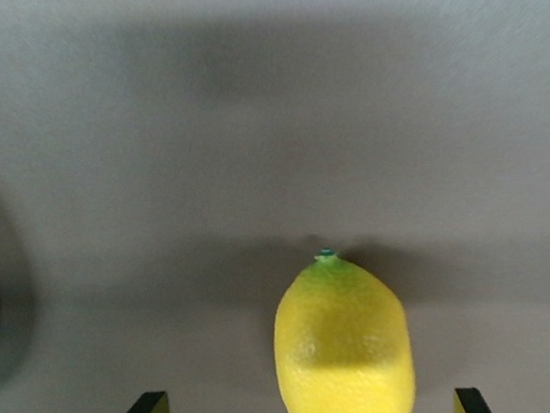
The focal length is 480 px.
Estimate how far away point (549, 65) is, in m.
0.192
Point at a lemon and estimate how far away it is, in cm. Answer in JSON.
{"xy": [343, 346], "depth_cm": 18.6}
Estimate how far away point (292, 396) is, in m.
0.195
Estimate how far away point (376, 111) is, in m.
0.204
